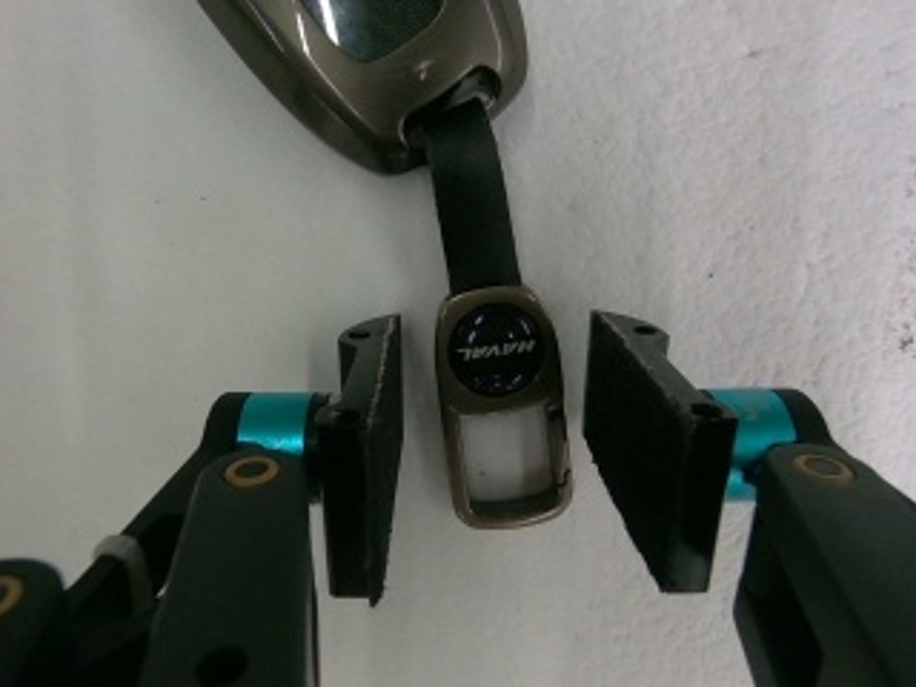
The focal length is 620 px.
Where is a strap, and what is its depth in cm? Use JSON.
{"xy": [459, 141], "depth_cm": 9.7}
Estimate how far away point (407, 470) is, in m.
0.116
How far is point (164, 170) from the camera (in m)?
0.106
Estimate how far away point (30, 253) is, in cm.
10.8
